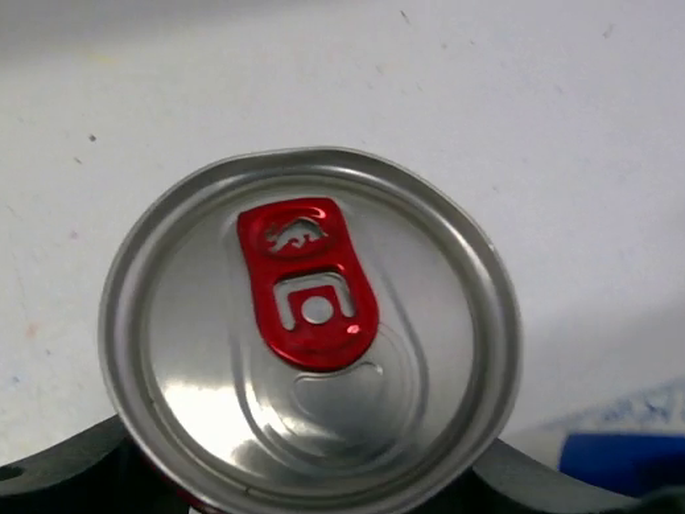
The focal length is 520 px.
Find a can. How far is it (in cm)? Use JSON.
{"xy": [312, 333], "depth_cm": 8.9}
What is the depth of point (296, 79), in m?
0.260
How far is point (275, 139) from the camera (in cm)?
24.2
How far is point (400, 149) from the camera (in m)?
0.258
